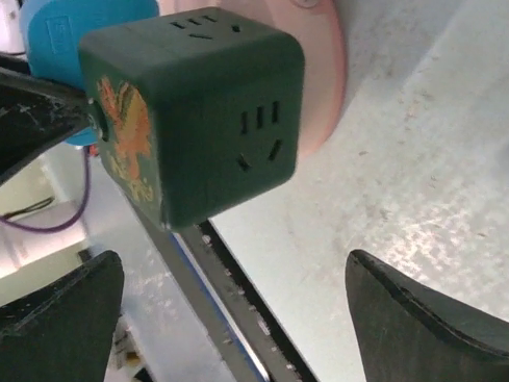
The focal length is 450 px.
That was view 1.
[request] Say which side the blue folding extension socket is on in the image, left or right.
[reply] left
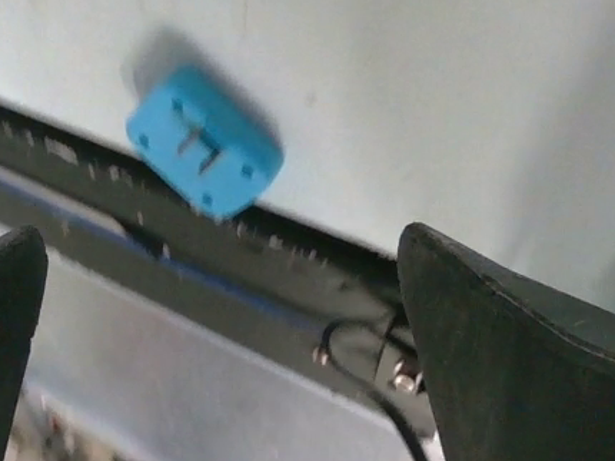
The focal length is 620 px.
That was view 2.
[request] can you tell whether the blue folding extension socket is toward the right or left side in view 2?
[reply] left
